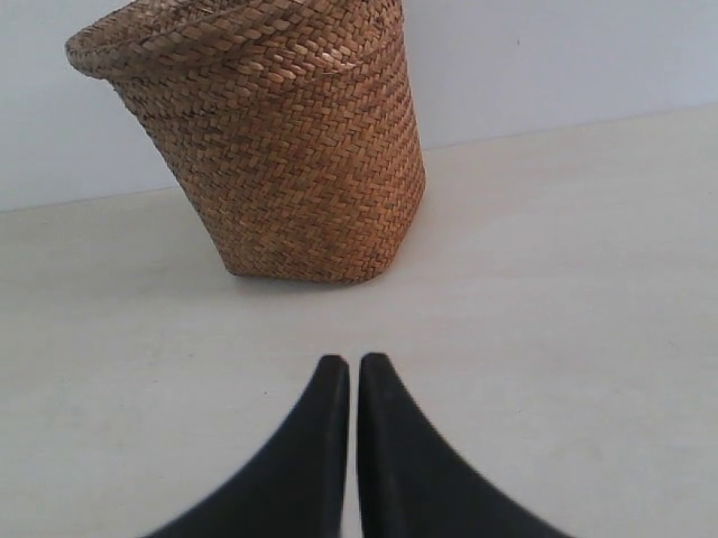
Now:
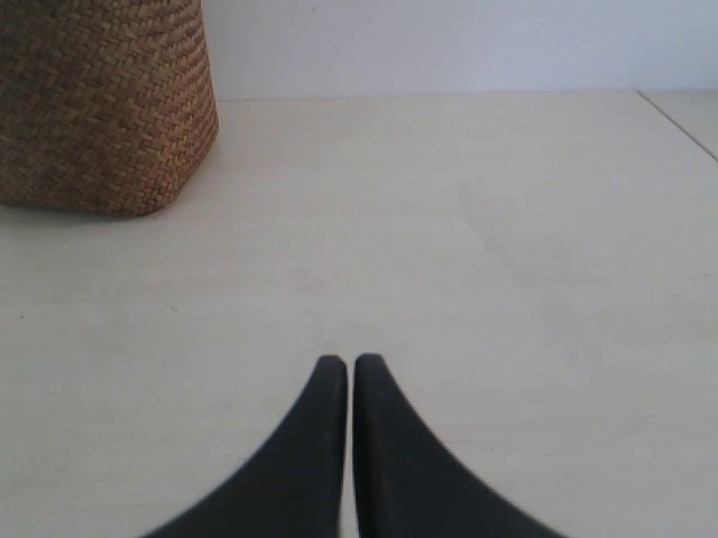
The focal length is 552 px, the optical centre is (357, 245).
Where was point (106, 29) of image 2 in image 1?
[326, 114]
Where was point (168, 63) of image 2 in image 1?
[382, 133]
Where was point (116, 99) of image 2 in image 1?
[336, 177]
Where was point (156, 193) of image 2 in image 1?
[374, 260]
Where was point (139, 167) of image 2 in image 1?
[358, 238]
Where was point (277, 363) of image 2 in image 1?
[524, 464]
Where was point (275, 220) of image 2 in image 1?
[497, 282]
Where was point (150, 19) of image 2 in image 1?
[365, 95]
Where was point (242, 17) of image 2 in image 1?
[443, 64]
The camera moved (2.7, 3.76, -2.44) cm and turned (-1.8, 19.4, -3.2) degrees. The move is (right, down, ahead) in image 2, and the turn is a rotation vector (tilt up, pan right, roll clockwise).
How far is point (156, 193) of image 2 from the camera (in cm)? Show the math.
Same point in image 1: (374, 260)
Lens distortion: small
Without the rotation = (374, 260) rotated by (1.8, -19.4, 3.2) degrees = (181, 238)
Parallax in y = 238 - 193 = 45 px
Pixels from centre = 238 - 245 = -7 px
Depth = (focal length · move down - pixels from centre · move ahead) / parallax = (552 · 3.76 - (-7) · (-2.44)) / 45 = (2075.52 - 17.08) / 45 = 2058.44 / 45 = 45.7 cm
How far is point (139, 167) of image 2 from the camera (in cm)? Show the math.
Same point in image 1: (358, 238)
Lens distortion: small
Without the rotation = (358, 238) rotated by (1.8, -19.4, 3.2) degrees = (165, 214)
Parallax in y = 214 - 167 = 47 px
Pixels from centre = 214 - 245 = -31 px
Depth = (focal length · move down - pixels from centre · move ahead) / parallax = (552 · 3.76 - (-31) · (-2.44)) / 47 = (2075.52 - 75.64) / 47 = 1999.88 / 47 = 42.6 cm
